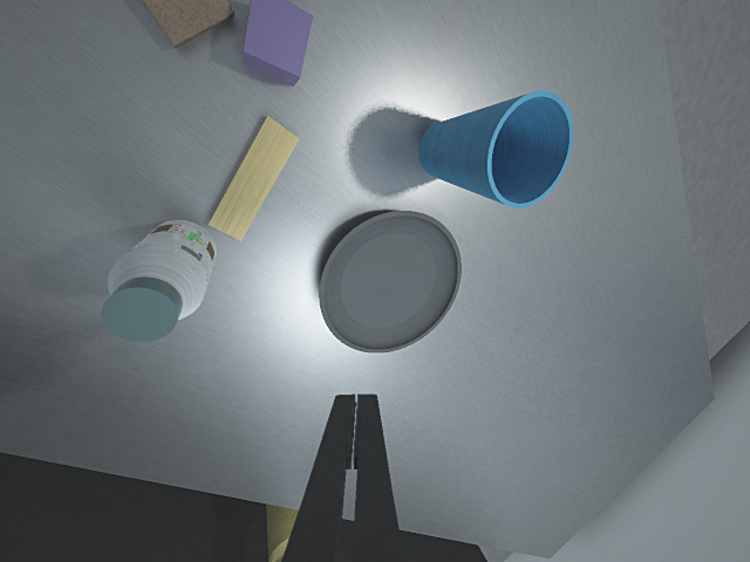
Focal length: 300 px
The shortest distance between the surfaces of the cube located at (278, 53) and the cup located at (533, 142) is 11.0 centimetres.
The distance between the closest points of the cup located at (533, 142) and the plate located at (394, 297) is 3.3 centimetres.
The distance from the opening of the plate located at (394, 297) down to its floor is 1.4 centimetres.
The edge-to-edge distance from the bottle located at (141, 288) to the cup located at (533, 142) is 18.4 centimetres.
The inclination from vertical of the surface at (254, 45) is 90 deg.
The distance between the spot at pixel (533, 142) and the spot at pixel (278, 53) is 18.4 centimetres.
